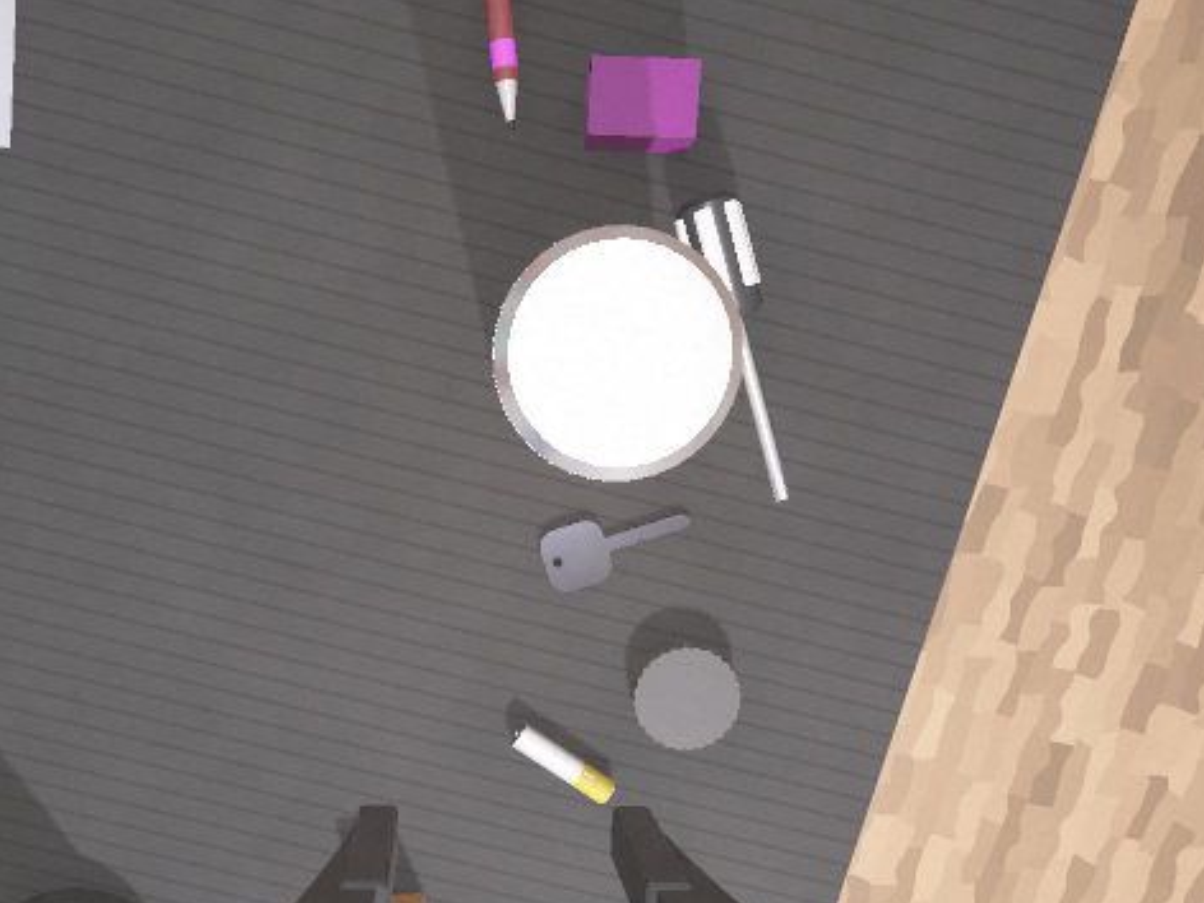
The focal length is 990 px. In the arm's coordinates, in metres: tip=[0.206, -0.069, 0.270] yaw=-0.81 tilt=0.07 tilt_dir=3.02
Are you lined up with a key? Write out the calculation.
Key: pixel (593, 549)
Where the gripper would land: (502, 579)
Gap right in the image ≈ 0.035 m
Gap up in the image ≈ 0.014 m
Image right, in the arm's axes = (cos(yaw), sin(yaw)) = (cos(-0.81), sin(-0.81)) = (0.689, -0.724)
Image up, in the arm's axes = (-sin(yaw), cos(yaw)) = (0.724, 0.689)
Move = gap right * image right + gap up * image up = 0.035 * (0.689, -0.724) + 0.014 * (0.724, 0.689) = (0.034, -0.016) m
New position = tip + move = (0.206, -0.069) + (0.034, -0.016) = (0.240, -0.085) m
Distance to move = sqrt(0.034^2 + (-0.016)^2) = 0.038 m
Lined up (within 0.02 m)? 0.038 >= 0.02, so no
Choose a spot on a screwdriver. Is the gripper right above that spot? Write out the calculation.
Screwdriver: pixel (735, 264)
Where the gripper would land: (502, 579)
Gap right in the image ≈ 0.079 m
Gap up in the image ≈ 0.119 m
Image right, in the arm's axes = (cos(yaw), sin(yaw)) = (cos(-0.81), sin(-0.81)) = (0.689, -0.724)
Image up, in the arm's axes = (-sin(yaw), cos(yaw)) = (0.724, 0.689)
Move = gap right * image right + gap up * image up = 0.079 * (0.689, -0.724) + 0.119 * (0.724, 0.689) = (0.141, 0.025) m
New position = tip + move = (0.206, -0.069) + (0.141, 0.025) = (0.347, -0.044) m
Distance to move = sqrt(0.141^2 + 0.025^2) = 0.143 m
Lined up (within 0.02 m)? 0.143 >= 0.02, so no
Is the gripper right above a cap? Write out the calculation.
Cap: pixel (684, 695)
Where the gripper would land: (502, 579)
Gap right in the image ≈ 0.072 m
Gap up in the image ≈ -0.041 m
Image right, in the arm's axes = (cos(yaw), sin(yaw)) = (cos(-0.81), sin(-0.81)) = (0.689, -0.724)
Image up, in the arm's axes = (-sin(yaw), cos(yaw)) = (0.724, 0.689)
Move = gap right * image right + gap up * image up = 0.072 * (0.689, -0.724) + (-0.041) * (0.724, 0.689) = (0.020, -0.080) m
New position = tip + move = (0.206, -0.069) + (0.020, -0.080) = (0.226, -0.149) m
Distance to move = sqrt(0.020^2 + (-0.080)^2) = 0.082 m
Lined up (within 0.02 m)? 0.082 >= 0.02, so no
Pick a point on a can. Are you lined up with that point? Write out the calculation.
Can: pixel (618, 353)
Where the gripper would land: (502, 579)
Gap right in the image ≈ 0.028 m
Gap up in the image ≈ 0.083 m
Image right, in the arm's axes = (cos(yaw), sin(yaw)) = (cos(-0.81), sin(-0.81)) = (0.689, -0.724)
Image up, in the arm's axes = (-sin(yaw), cos(yaw)) = (0.724, 0.689)
Move = gap right * image right + gap up * image up = 0.028 * (0.689, -0.724) + 0.083 * (0.724, 0.689) = (0.079, 0.037) m
New position = tip + move = (0.206, -0.069) + (0.079, 0.037) = (0.285, -0.032) m
Distance to move = sqrt(0.079^2 + 0.037^2) = 0.087 m
Lined up (within 0.02 m)? 0.087 >= 0.02, so no
